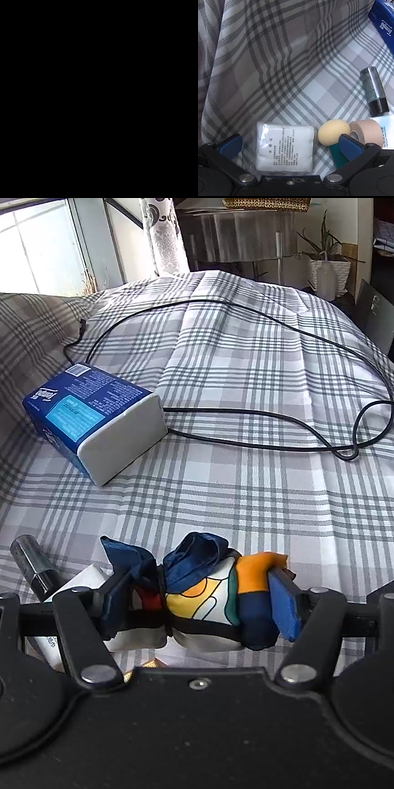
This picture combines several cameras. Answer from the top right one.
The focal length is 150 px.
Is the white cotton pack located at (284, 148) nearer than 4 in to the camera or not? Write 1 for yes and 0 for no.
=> 0
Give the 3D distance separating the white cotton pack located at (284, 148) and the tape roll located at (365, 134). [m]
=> 0.081 m
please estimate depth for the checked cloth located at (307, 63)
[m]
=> 0.194 m
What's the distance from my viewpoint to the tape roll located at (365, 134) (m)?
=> 0.135 m
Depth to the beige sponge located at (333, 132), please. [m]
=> 0.150 m
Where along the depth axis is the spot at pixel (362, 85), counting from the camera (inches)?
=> 8.1 in
